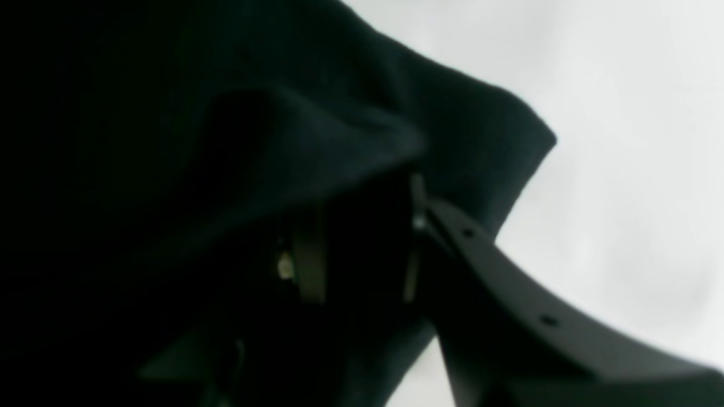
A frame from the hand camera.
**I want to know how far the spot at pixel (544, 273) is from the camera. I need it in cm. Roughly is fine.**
13cm.

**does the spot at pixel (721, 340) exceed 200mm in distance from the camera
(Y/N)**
N.

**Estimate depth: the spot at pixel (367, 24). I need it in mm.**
127mm.

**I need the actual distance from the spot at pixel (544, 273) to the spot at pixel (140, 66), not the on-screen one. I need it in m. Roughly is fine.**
0.17m.

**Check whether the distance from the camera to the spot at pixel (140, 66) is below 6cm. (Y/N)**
N.

